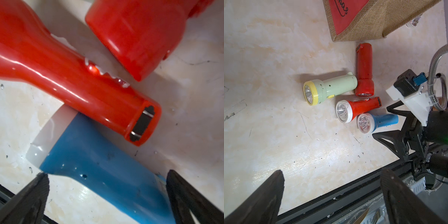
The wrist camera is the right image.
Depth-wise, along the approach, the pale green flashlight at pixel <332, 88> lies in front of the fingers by 17.7 centimetres.
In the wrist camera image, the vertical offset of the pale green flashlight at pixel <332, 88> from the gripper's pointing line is 0.7 centimetres up.
